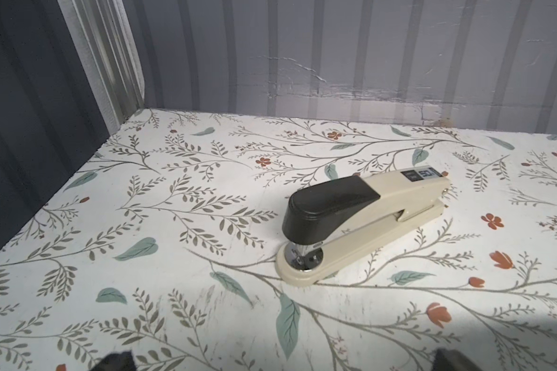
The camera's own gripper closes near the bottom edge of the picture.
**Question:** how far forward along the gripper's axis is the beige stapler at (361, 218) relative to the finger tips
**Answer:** Close to 0.124 meters.

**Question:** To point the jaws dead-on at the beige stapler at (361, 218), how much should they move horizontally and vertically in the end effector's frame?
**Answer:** The gripper should go 0.057 meters right and 0.028 meters down.

